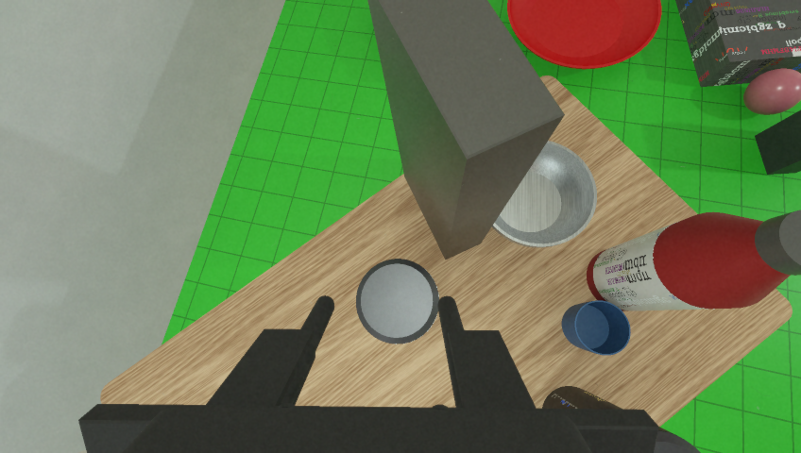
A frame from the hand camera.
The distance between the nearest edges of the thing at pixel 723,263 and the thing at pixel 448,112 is 4 inches.
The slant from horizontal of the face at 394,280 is 0 deg.
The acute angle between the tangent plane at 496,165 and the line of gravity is 0 deg.
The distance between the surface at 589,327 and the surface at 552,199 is 5 inches.
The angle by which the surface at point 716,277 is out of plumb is 26 deg.
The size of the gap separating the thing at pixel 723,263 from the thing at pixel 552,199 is 1 inch.
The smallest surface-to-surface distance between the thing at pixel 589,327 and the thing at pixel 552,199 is 2 inches.
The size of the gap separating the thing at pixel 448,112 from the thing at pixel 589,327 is 4 inches.
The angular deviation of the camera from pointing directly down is 15 deg.
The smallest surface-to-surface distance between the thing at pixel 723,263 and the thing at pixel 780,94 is 8 inches.
